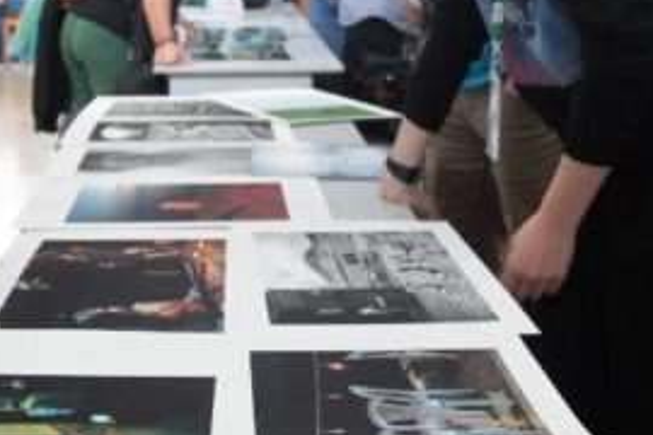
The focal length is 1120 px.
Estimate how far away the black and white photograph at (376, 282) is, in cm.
100.0
